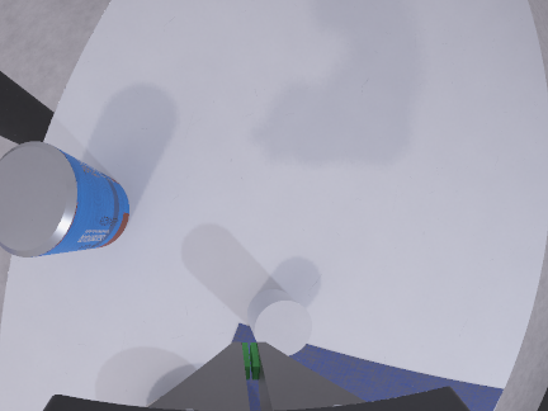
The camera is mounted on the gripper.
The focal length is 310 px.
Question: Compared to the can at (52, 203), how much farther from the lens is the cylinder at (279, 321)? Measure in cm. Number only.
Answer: 9.1

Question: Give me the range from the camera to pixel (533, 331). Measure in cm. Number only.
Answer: 146.0

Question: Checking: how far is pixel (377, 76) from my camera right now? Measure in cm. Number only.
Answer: 31.7

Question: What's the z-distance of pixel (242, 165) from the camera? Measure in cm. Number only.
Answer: 27.8

